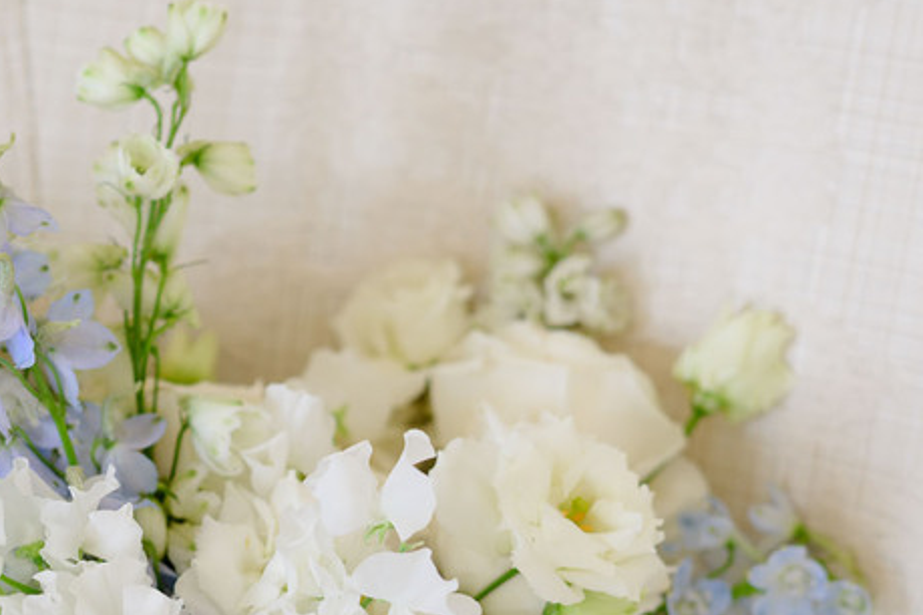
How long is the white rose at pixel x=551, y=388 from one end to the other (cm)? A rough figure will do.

7

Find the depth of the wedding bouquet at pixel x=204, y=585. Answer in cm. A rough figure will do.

63

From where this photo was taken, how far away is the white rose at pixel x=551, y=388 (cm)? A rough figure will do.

70

